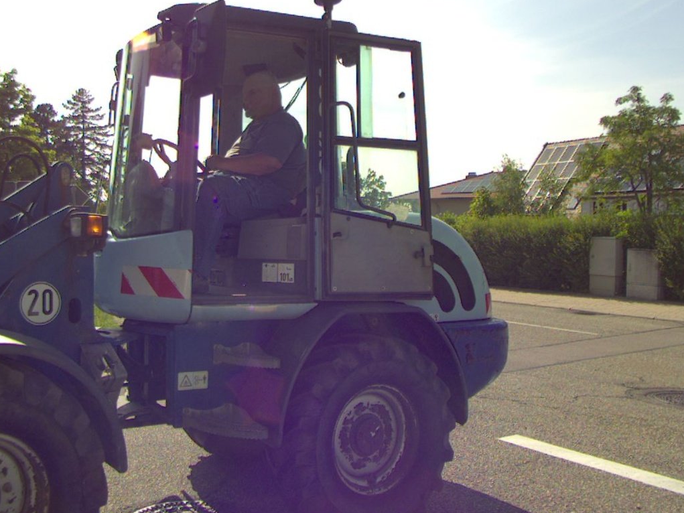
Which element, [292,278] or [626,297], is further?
[626,297]

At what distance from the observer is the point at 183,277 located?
328 centimetres

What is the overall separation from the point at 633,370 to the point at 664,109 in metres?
13.0

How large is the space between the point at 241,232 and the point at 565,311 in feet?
41.1

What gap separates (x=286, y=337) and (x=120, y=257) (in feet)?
3.35

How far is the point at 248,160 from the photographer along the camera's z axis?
148 inches

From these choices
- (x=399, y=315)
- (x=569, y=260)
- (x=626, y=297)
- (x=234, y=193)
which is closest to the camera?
(x=234, y=193)

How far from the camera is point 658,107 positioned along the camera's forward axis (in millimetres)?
19519

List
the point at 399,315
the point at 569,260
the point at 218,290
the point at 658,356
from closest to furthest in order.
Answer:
the point at 218,290, the point at 399,315, the point at 658,356, the point at 569,260

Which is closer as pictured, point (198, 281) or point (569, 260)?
point (198, 281)

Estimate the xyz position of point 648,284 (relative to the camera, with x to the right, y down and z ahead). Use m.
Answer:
(7.44, 0.68, 17.77)

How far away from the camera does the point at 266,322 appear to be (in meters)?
3.62

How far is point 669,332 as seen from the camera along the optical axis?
39.8 ft

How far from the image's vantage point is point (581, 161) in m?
20.3

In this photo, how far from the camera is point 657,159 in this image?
1909 cm

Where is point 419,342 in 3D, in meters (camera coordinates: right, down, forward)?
(0.40, 0.44, 3.63)

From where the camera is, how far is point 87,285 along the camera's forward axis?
306cm

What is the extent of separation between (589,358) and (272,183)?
22.3 feet

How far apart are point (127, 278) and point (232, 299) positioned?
0.62 metres

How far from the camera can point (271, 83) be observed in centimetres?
401

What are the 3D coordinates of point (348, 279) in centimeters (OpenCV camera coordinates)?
(3, 12, 350)

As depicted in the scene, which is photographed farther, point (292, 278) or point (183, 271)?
point (292, 278)

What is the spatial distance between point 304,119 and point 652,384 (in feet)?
18.7
